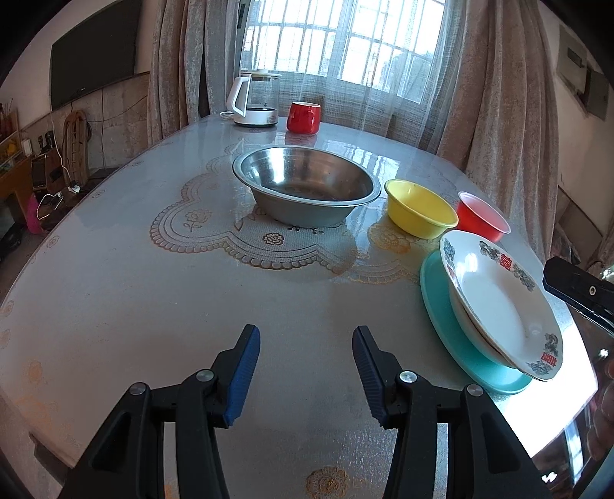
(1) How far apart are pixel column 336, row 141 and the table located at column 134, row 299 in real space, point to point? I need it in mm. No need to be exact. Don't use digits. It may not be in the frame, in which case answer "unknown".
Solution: six hundred millimetres
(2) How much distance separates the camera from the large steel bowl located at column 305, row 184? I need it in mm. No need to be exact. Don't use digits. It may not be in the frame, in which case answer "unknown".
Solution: three hundred eighteen millimetres
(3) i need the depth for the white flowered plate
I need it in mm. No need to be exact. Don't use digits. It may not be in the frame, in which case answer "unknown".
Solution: two hundred seven millimetres
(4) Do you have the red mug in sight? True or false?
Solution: true
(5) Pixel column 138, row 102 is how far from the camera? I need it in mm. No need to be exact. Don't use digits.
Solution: eight hundred thirty-four millimetres
